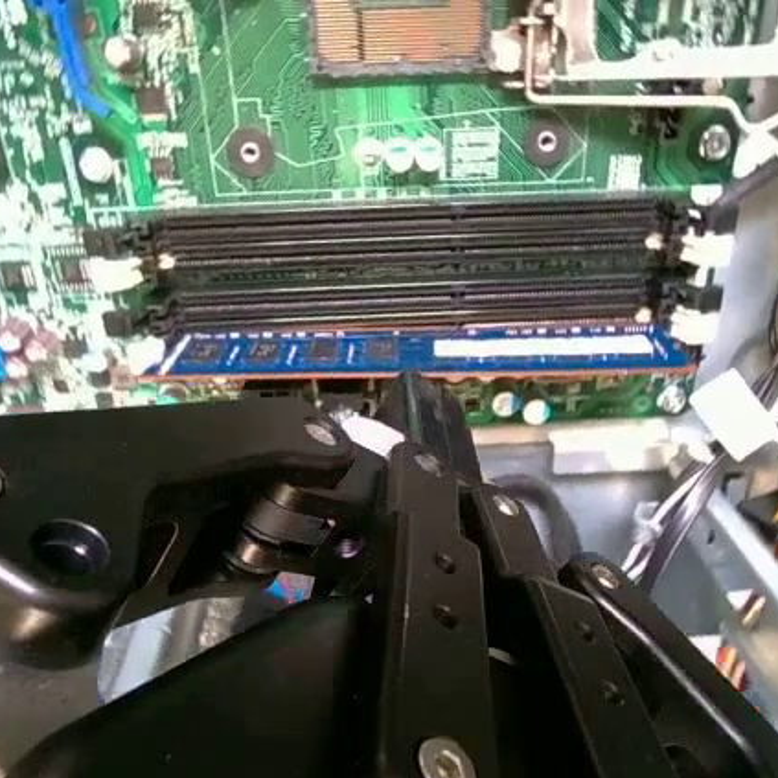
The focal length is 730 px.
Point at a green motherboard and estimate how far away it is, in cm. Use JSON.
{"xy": [8, 111], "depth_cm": 17.5}
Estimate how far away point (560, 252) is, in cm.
19.4
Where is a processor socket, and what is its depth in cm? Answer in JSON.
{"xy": [392, 28], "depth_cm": 16.9}
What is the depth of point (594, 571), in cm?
12.0
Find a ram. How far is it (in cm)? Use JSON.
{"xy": [420, 352], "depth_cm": 18.3}
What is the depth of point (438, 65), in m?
0.173
